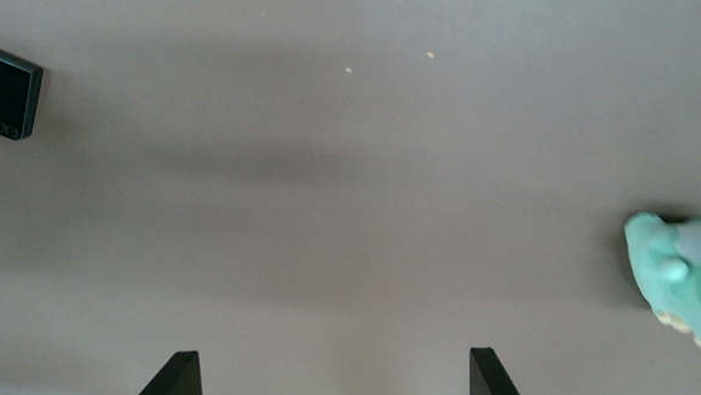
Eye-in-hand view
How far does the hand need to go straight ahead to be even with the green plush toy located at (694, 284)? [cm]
24.6 cm.

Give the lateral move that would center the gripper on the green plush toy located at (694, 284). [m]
0.316 m right.

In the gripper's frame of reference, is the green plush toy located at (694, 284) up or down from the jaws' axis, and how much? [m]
0.055 m down.

